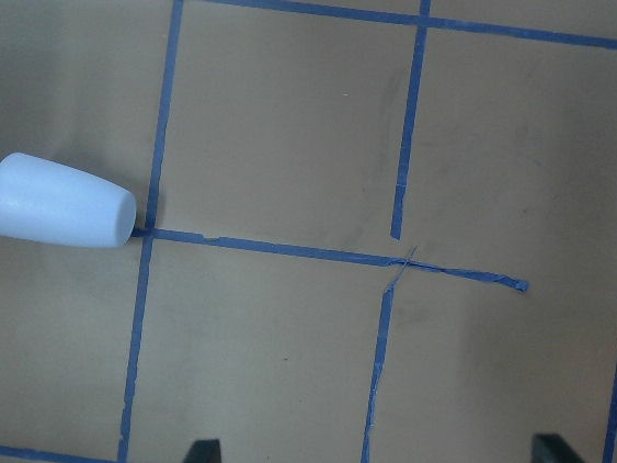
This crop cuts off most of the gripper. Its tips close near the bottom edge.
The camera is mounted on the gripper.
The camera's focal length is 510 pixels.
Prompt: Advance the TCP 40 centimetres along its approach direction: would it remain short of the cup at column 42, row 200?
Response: no

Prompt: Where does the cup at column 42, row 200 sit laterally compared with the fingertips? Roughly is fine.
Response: 27 centimetres left

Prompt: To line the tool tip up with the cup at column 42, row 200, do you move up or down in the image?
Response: up

